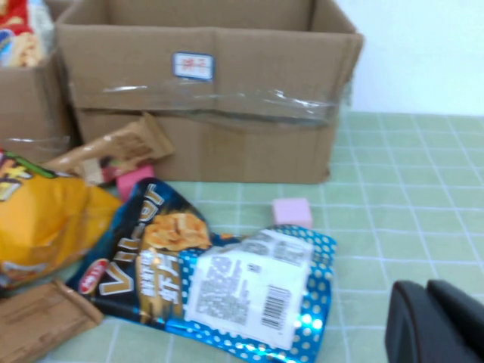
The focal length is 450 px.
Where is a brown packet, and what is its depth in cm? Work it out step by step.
Location: (42, 317)
Edge pixels: (30, 288), (54, 346)
Span in the image = √((54 − 30)² + (346 − 288)²) = 63 px
Actual span ≈ 5.4 cm
Depth = focal length × actual span ÷ span in the image = 450 × 5.4 ÷ 63 = 38.6 cm
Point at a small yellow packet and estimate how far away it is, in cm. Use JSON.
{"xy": [54, 215], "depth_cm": 37.4}
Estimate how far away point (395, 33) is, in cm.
61.4
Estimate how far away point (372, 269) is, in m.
0.448
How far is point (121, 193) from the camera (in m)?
0.489
